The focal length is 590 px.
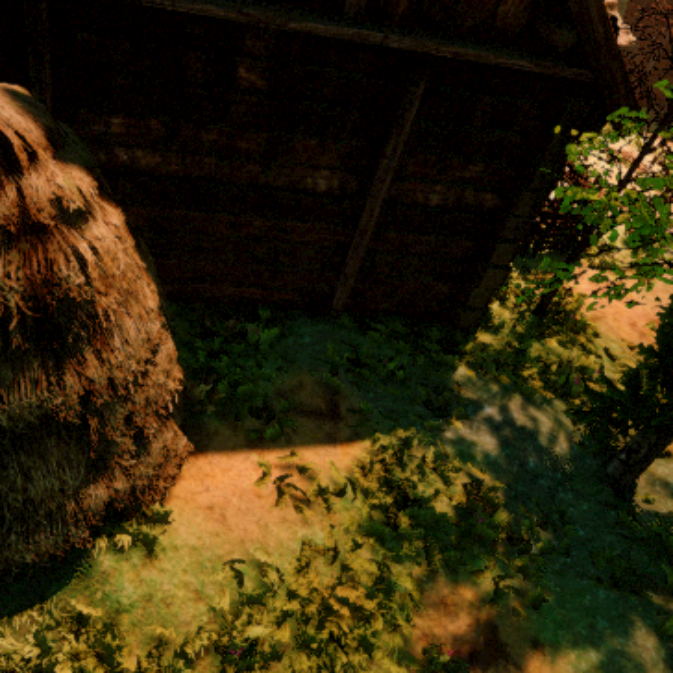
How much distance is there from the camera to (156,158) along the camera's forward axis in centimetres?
681

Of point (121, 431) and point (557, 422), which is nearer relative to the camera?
point (121, 431)

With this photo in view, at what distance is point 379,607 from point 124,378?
335cm

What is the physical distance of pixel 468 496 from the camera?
701 centimetres

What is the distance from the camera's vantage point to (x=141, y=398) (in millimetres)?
4487

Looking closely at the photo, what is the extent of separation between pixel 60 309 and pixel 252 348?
3.99 m

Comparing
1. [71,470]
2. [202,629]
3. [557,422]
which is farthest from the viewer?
[557,422]

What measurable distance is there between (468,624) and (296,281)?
481cm

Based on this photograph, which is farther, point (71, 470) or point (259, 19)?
point (259, 19)

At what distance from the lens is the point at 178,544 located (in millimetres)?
4897

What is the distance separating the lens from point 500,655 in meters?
5.69

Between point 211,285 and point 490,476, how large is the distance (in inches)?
173

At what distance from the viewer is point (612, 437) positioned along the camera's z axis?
28.8 feet

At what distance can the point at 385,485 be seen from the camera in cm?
675

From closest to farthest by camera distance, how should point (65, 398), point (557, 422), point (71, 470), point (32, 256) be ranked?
point (32, 256)
point (65, 398)
point (71, 470)
point (557, 422)

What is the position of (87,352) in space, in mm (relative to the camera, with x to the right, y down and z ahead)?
(-1765, 117, 3956)

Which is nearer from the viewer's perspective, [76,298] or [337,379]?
[76,298]

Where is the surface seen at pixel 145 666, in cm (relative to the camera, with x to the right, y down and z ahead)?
(-151, 261, 431)

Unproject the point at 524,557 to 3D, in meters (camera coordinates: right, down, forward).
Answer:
(1.99, 2.44, 6.68)

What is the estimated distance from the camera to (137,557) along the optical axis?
15.2 feet

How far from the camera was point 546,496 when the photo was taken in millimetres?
7700

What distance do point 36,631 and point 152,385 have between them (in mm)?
2118

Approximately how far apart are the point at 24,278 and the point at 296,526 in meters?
3.56
